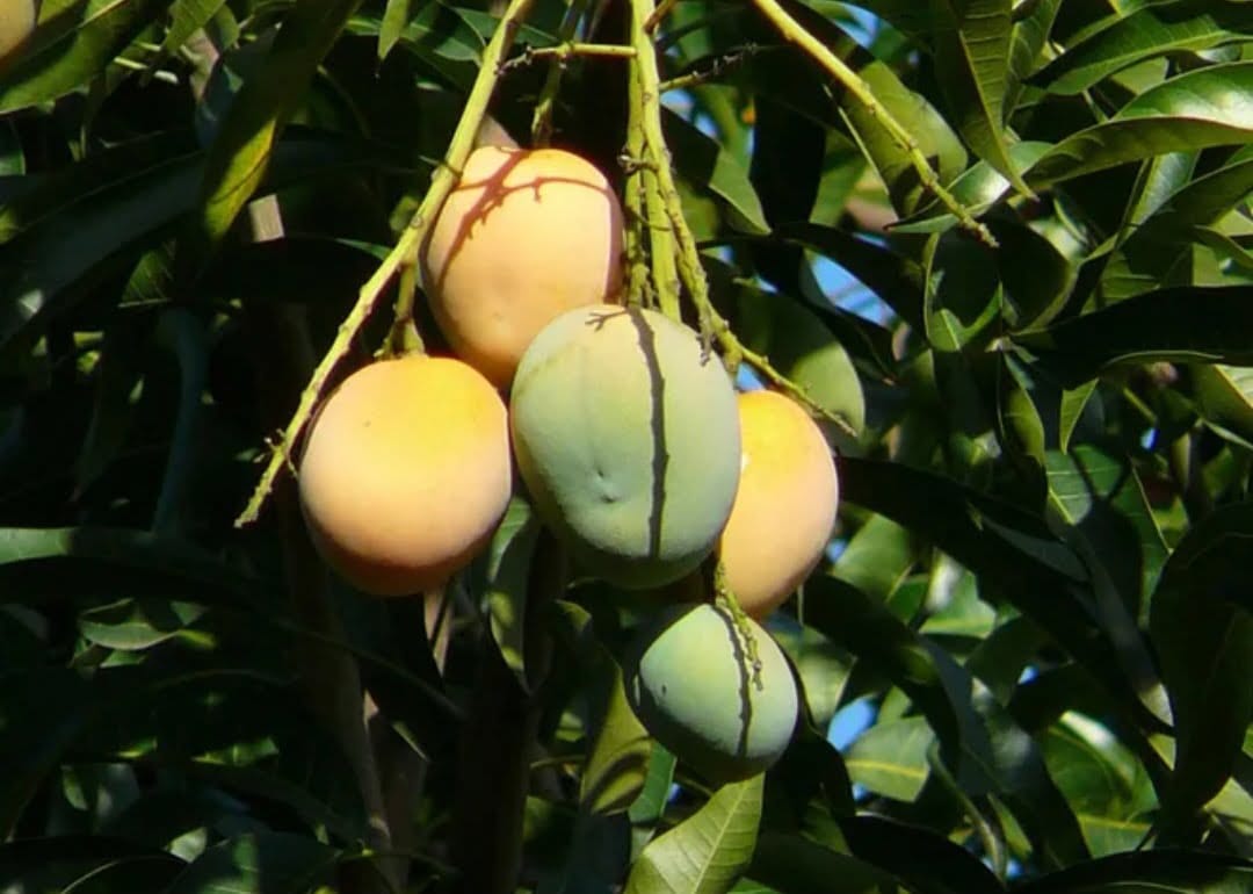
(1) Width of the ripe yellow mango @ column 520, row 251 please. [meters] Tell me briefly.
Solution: About 0.07 m.
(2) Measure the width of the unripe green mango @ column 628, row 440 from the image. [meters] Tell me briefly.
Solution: Best guess: 0.08 m.
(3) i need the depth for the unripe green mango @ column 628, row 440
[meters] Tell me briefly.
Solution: Depth: 1.32 m.
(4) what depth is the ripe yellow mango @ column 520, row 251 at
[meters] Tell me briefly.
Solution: It's roughly 1.38 m from the lens.
